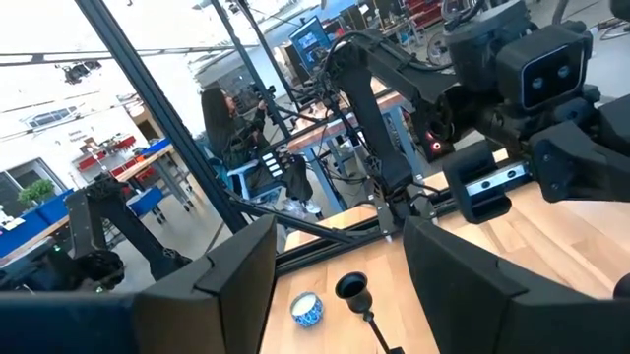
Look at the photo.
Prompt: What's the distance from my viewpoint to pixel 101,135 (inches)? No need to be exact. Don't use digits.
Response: One hundred eighty-one inches

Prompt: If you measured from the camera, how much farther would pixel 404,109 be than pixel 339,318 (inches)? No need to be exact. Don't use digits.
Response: Eighty-seven inches

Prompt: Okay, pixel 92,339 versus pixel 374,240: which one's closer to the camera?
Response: Pixel 92,339

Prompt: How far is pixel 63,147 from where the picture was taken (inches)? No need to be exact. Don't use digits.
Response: One hundred seventy-one inches

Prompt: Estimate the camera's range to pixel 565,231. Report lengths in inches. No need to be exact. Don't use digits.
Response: Twenty inches

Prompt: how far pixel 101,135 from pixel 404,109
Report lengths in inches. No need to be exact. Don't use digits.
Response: One hundred sixty-eight inches

